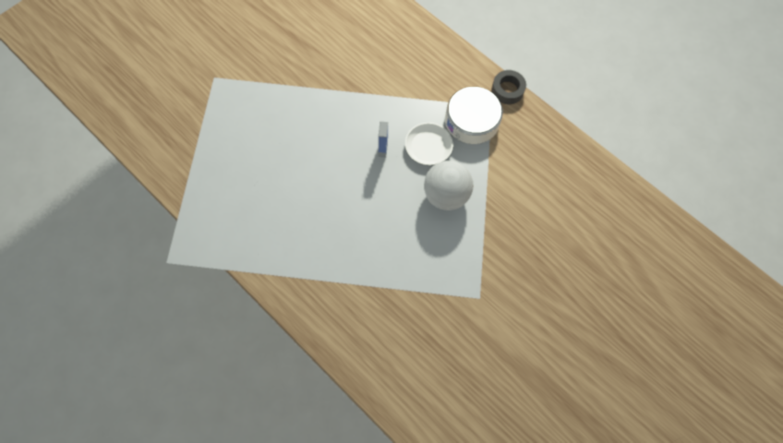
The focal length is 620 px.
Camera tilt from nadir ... 21 degrees
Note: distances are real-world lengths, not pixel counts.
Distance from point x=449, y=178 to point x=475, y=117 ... 131 mm
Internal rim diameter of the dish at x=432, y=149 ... 68 mm
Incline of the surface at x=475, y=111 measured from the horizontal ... 0 degrees
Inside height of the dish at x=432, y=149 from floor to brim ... 11 mm
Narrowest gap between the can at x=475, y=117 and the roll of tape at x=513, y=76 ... 14 mm
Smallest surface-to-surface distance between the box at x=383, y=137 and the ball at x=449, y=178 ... 73 mm
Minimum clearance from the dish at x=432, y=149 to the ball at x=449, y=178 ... 18 mm
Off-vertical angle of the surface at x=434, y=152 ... 90 degrees
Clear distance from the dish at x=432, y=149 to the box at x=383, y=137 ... 26 mm
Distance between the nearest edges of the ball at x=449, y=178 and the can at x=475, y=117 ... 56 mm
